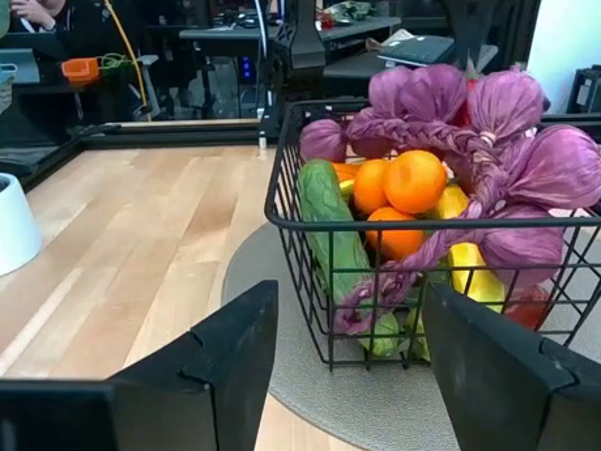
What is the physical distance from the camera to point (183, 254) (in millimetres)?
426

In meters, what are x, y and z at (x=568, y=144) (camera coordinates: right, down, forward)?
(0.151, -0.046, 0.232)

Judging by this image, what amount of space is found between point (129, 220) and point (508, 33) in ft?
2.030

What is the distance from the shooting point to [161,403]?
0.141 feet

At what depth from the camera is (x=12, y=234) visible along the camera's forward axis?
1.317ft

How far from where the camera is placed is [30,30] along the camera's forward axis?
1898 millimetres

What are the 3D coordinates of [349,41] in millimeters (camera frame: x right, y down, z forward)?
(138, -517, 1182)

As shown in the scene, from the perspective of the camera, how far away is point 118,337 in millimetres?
322

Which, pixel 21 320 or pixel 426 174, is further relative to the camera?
pixel 21 320

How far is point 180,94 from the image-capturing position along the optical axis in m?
3.247

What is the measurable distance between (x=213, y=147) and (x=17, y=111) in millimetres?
2080

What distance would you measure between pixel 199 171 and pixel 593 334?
51.4cm

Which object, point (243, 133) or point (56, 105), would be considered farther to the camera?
point (56, 105)

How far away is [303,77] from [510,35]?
33.1cm

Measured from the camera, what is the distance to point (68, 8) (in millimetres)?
2009

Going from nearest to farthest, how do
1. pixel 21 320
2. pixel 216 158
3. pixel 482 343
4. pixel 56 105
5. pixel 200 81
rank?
pixel 482 343 → pixel 21 320 → pixel 216 158 → pixel 56 105 → pixel 200 81

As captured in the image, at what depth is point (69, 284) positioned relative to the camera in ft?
1.276

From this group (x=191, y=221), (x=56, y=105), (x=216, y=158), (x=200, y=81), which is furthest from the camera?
(x=200, y=81)

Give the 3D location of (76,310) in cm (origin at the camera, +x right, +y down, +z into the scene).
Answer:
(-18.6, 7.1, 35.6)

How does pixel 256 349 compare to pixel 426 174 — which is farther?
pixel 426 174

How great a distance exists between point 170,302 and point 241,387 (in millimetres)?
305

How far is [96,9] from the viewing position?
2.088m

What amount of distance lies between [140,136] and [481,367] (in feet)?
2.539
